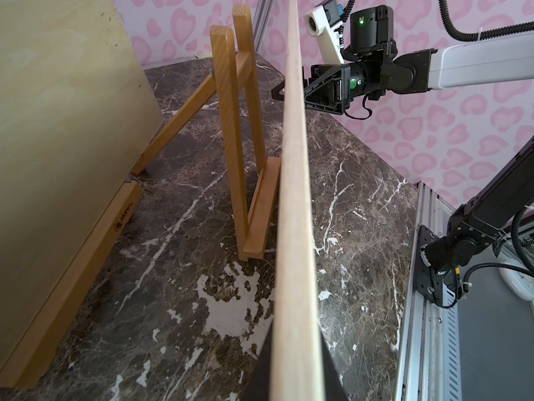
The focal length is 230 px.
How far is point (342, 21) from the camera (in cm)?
36.4
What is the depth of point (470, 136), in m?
0.661
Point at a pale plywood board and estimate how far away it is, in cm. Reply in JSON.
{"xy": [71, 117], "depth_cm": 21.5}
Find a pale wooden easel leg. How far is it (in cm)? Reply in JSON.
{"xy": [221, 36], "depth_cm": 17.3}
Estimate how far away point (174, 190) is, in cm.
36.4
